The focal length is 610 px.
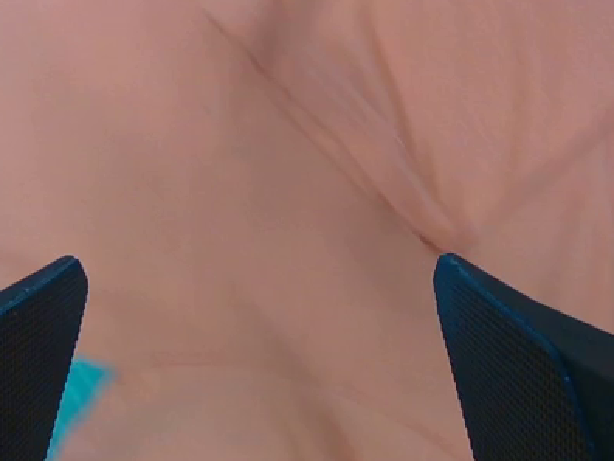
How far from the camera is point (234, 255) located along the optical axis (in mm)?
261

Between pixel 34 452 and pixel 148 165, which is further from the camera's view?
pixel 148 165

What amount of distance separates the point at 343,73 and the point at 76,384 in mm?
185

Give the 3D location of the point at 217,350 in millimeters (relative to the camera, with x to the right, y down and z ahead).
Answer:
(-39, 52, 269)

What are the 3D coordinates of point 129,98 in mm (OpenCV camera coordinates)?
(-77, -57, 256)

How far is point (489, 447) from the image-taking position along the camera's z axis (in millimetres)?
116

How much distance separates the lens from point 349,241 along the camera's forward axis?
25.2cm

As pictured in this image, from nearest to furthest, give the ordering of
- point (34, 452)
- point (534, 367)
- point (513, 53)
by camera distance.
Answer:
point (534, 367) → point (34, 452) → point (513, 53)

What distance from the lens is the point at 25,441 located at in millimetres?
114

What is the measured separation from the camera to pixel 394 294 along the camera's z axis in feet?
0.830

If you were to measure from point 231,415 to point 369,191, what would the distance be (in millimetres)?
116

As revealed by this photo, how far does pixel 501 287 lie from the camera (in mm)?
120

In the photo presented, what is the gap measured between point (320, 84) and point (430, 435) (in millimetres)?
151

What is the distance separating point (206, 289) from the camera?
26.5cm

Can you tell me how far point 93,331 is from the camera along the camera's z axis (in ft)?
0.907

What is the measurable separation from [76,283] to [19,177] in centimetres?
15.5

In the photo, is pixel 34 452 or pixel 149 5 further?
pixel 149 5

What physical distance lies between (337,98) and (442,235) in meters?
0.069

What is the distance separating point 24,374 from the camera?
0.371ft

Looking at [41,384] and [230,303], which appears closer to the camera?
[41,384]

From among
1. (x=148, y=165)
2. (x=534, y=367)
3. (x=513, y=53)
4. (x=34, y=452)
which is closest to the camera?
(x=534, y=367)

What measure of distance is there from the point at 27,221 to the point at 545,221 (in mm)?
223

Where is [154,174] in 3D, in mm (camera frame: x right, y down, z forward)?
(-66, -24, 261)
